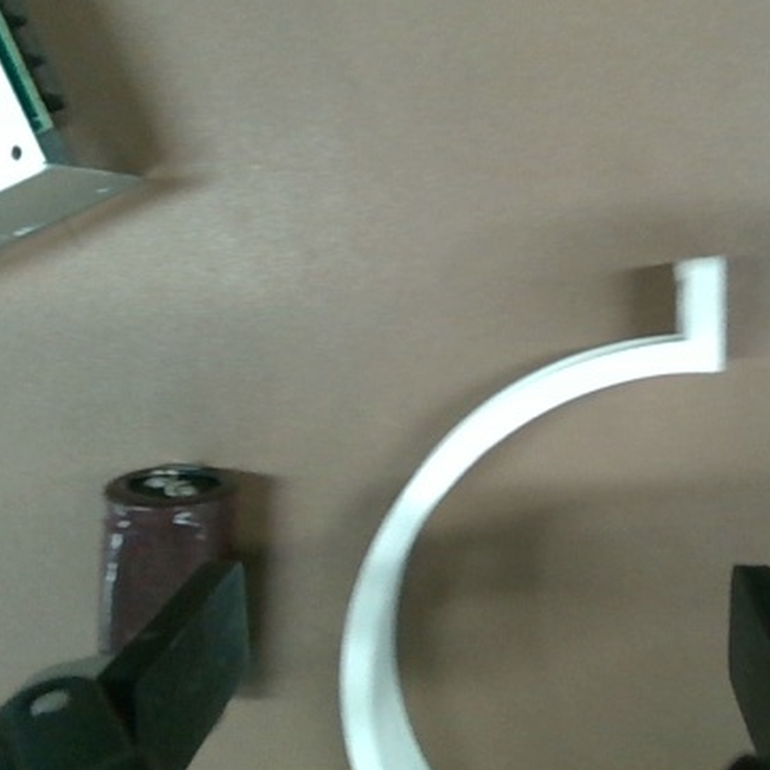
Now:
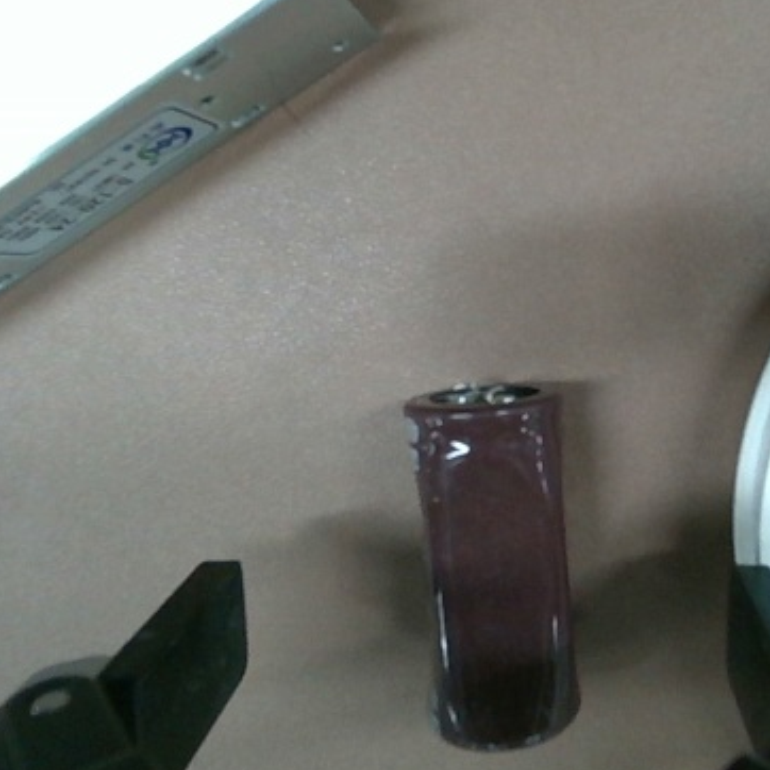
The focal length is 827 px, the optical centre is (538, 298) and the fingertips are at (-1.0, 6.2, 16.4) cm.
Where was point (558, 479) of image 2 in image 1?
[225, 549]
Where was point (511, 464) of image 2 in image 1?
[173, 546]
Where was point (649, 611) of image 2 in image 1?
[288, 656]
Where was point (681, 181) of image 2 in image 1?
[366, 333]
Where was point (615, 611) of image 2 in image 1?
[268, 650]
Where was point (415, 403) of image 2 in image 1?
[116, 485]
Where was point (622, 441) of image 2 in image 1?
[294, 525]
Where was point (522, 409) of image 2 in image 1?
[192, 506]
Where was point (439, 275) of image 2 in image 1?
[170, 375]
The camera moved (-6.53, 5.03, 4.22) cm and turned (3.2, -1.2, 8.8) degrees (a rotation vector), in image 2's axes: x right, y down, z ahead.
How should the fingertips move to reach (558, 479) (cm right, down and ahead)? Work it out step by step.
Match in image 1: (225, 549)
Lens distortion: small
Without the rotation = (225, 549) rotated by (-3.2, 1.2, -8.8) degrees = (285, 643)
Disparity in x = 285 - 558 = -273 px
Pixels from centre = 285 - 538 = -253 px
Depth = (focal length * move right - pixels from centre * move ahead) / disparity = (827 * (-6.53) - (-253) * 4.22) / (-273) = (-5400.31 - (-1067.66)) / (-273) = -4332.65 / (-273) = 15.9 cm
Right of the camera = (x - centre x) * depth / focal length = (558 - 538) * 15.9 / 827 = 0.4 cm
Down from the camera = (y - centre y) * depth / focal length = (479 - 298) * 15.9 / 827 = 3.5 cm
From the fingertips = (right, down, depth) - fingertips = (0.4, 3.5, 15.9) - (-1.0, 6.2, 16.4) = (1.4, -2.7, -0.5) cm
Between the fingers? no
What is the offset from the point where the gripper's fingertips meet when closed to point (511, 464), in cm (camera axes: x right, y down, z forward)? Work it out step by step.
Match in image 1: (173, 546)
Lens distortion: small
Without the rotation = (173, 546) rotated by (-3.2, 1.2, -8.8) degrees = (232, 647)
Disparity in x = 232 - 511 = -279 px
Pixels from centre = 232 - 538 = -306 px
Depth = (focal length * move right - pixels from centre * move ahead) / disparity = (827 * (-6.53) - (-306) * 4.22) / (-279) = (-5400.31 - (-1291.32)) / (-279) = -4108.99 / (-279) = 14.7 cm
Right of the camera = (x - centre x) * depth / focal length = (511 - 538) * 14.7 / 827 = -0.5 cm
Down from the camera = (y - centre y) * depth / focal length = (464 - 298) * 14.7 / 827 = 3.0 cm
From the fingertips = (right, down, depth) - fingertips = (-0.5, 3.0, 14.7) - (-1.0, 6.2, 16.4) = (0.5, -3.2, -1.7) cm
Between the fingers? no
